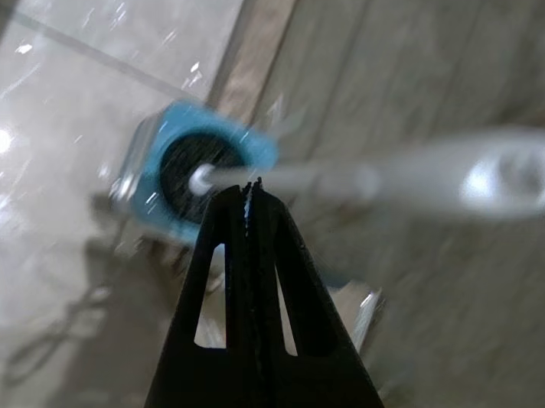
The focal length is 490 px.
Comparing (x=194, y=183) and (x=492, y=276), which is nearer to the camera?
(x=194, y=183)

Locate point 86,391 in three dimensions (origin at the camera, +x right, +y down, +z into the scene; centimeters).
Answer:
(-21.3, 21.5, 52.7)

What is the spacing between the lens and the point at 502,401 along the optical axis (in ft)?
2.431

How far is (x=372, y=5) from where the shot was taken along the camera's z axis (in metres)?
0.647

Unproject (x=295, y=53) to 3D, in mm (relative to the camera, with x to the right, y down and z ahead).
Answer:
(22, -171, 575)

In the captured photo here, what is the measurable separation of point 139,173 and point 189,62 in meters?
0.237

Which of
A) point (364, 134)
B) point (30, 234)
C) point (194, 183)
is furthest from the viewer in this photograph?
point (364, 134)

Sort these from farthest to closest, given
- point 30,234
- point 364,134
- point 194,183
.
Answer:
point 364,134 > point 30,234 > point 194,183

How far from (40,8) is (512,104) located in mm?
630

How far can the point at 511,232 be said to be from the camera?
0.738 meters

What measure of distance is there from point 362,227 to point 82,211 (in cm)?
34.3

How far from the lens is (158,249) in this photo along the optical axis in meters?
0.556

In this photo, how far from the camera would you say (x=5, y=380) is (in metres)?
0.489

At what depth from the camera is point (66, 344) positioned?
1.699ft

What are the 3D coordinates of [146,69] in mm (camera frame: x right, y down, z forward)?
(-143, -151, 545)

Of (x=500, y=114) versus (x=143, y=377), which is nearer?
(x=143, y=377)

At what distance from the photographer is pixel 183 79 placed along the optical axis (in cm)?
56.4

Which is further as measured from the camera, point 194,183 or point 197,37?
point 197,37

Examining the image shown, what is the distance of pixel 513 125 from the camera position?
74.8 cm

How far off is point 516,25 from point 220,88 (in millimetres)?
458

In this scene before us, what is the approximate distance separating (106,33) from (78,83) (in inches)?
2.52

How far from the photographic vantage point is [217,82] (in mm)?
569

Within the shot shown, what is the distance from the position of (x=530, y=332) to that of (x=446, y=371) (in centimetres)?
15.2
